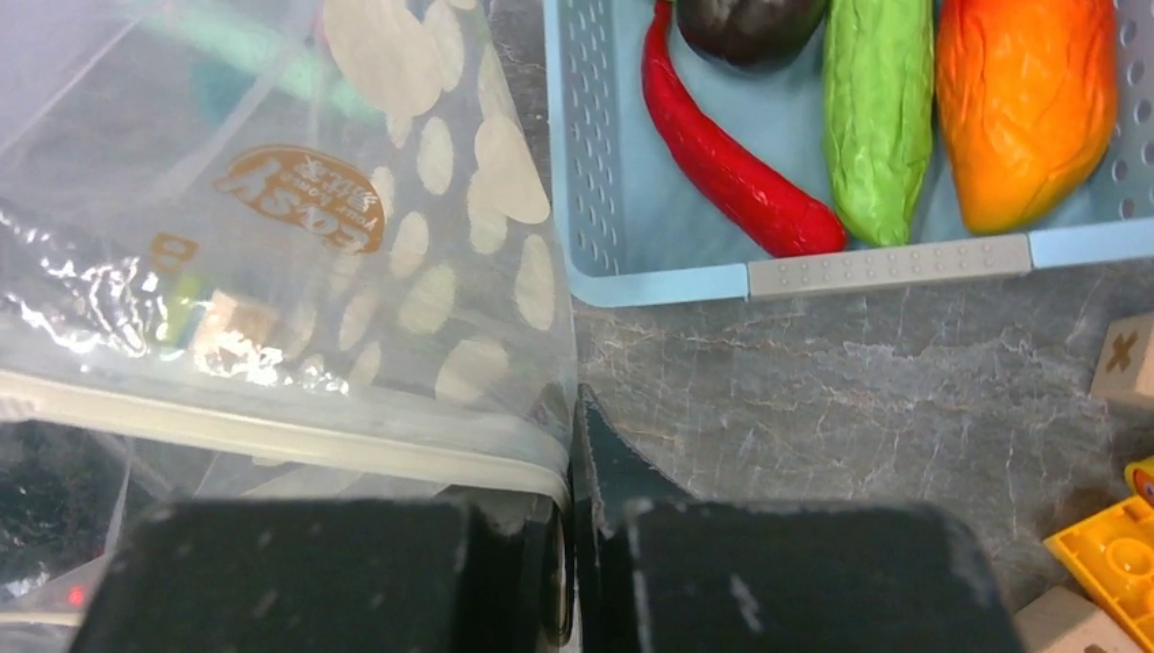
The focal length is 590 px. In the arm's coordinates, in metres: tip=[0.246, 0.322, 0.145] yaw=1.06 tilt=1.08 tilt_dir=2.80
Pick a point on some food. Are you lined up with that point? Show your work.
Food: pixel (1024, 95)
Spot straight below the gripper: (654, 410)
Error right in the picture ~ 0.142 m
Error up in the picture ~ 0.107 m
Picture right, in the arm's axes = (cos(yaw), sin(yaw)) = (cos(1.06), sin(1.06)) = (0.489, 0.872)
Picture up, in the arm's axes = (-sin(yaw), cos(yaw)) = (-0.872, 0.489)
Move = error right * picture right + error up * picture up = 0.142 * (0.489, 0.872) + 0.107 * (-0.872, 0.489) = (-0.024, 0.176) m
New position = tip + move = (0.246, 0.322) + (-0.024, 0.176) = (0.222, 0.498) m
Length of the move = sqrt((-0.024)**2 + 0.176**2) = 0.178 m
Lined up (within 0.02 m)? 0.178 >= 0.02, so no
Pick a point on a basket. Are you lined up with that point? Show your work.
Basket: pixel (883, 265)
Spot straight below the gripper: (654, 410)
Error right in the picture ~ 0.085 m
Error up in the picture ~ 0.041 m
Picture right, in the arm's axes = (cos(yaw), sin(yaw)) = (cos(1.06), sin(1.06)) = (0.489, 0.872)
Picture up, in the arm's axes = (-sin(yaw), cos(yaw)) = (-0.872, 0.489)
Move = error right * picture right + error up * picture up = 0.085 * (0.489, 0.872) + 0.041 * (-0.872, 0.489) = (0.006, 0.094) m
New position = tip + move = (0.246, 0.322) + (0.006, 0.094) = (0.252, 0.416) m
Length of the move = sqrt(0.006**2 + 0.094**2) = 0.094 m
Lined up (within 0.02 m)? 0.094 >= 0.02, so no
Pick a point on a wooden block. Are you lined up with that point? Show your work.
Wooden block: pixel (1123, 359)
Spot straight below the gripper: (654, 410)
Error right in the picture ~ 0.175 m
Error up in the picture ~ 0.017 m
Picture right, in the arm's axes = (cos(yaw), sin(yaw)) = (cos(1.06), sin(1.06)) = (0.489, 0.872)
Picture up, in the arm's axes = (-sin(yaw), cos(yaw)) = (-0.872, 0.489)
Move = error right * picture right + error up * picture up = 0.175 * (0.489, 0.872) + 0.017 * (-0.872, 0.489) = (0.071, 0.161) m
New position = tip + move = (0.246, 0.322) + (0.071, 0.161) = (0.317, 0.483) m
Length of the move = sqrt(0.071**2 + 0.161**2) = 0.176 m
Lined up (within 0.02 m)? 0.176 >= 0.02, so no
